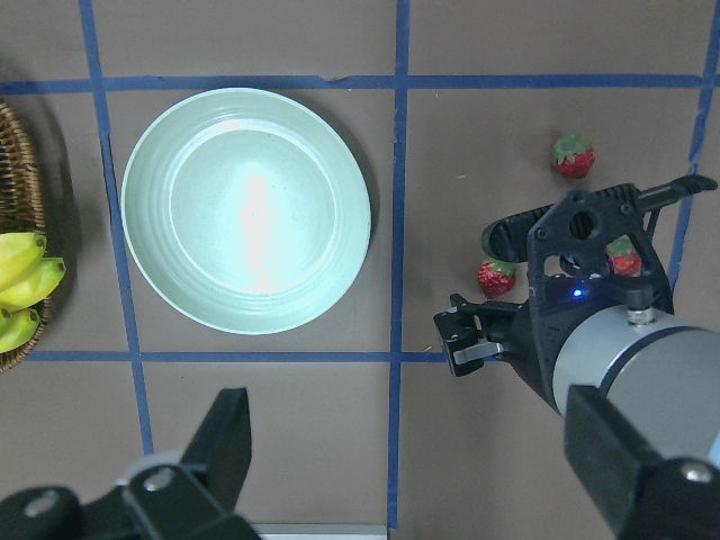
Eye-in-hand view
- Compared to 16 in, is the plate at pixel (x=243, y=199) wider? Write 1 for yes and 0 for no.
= 0
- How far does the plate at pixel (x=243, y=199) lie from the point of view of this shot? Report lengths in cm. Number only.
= 43.2
